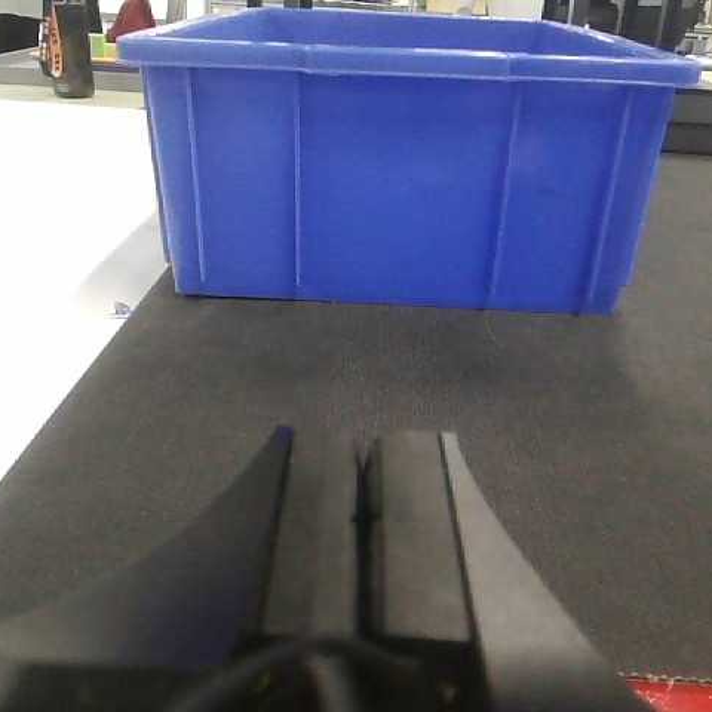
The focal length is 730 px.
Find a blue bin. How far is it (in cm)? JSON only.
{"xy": [402, 165], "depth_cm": 46.8}
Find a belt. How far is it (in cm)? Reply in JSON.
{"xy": [634, 444], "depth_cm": 37.3}
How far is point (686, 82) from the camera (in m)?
0.439
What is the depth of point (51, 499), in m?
0.318
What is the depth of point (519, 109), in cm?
44.9
